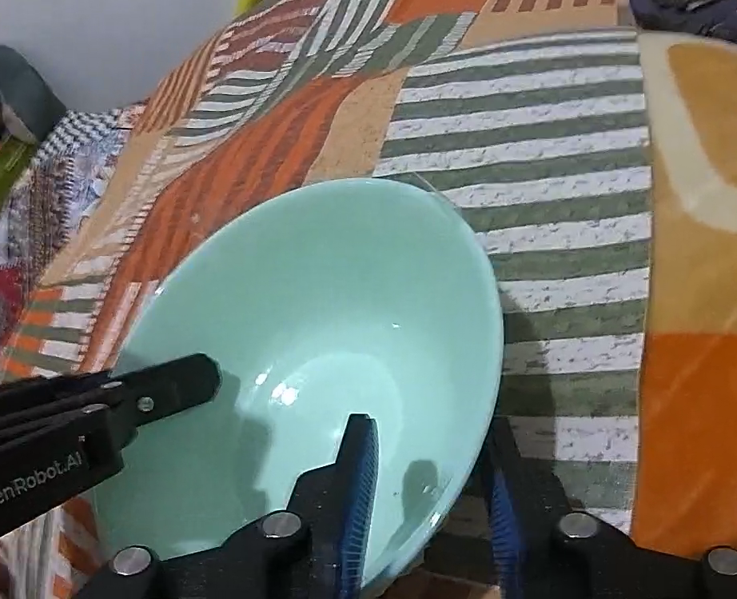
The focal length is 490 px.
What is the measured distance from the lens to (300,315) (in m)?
0.185

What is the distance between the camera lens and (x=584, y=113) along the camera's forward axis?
19.9 centimetres

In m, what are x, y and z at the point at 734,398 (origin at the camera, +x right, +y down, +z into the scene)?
(0.103, 0.028, 0.110)

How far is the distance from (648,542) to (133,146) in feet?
2.424

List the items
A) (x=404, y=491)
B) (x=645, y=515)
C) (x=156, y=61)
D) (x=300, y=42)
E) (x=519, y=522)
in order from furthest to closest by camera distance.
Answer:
(x=156, y=61), (x=300, y=42), (x=404, y=491), (x=645, y=515), (x=519, y=522)

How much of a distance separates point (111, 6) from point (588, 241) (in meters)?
1.621

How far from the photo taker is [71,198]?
2.677 feet

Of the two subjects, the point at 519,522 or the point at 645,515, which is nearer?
the point at 519,522

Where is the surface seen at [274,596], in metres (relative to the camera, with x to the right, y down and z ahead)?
(-0.015, 0.044, 0.063)

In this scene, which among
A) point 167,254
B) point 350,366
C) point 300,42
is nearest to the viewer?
point 350,366

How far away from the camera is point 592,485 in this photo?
118mm

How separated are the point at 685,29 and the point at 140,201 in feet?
4.086

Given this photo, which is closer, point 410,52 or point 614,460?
point 614,460

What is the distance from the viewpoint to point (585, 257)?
159mm

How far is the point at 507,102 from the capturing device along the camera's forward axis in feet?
0.744

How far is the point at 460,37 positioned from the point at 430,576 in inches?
14.50

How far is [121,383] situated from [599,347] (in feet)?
0.501

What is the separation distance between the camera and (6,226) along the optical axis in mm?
823

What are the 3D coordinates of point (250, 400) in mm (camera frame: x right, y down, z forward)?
(-45, 37, 181)

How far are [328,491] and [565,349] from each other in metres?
0.092

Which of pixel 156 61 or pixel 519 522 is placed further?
pixel 156 61

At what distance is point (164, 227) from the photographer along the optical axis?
1.096 ft

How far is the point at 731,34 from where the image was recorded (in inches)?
32.94
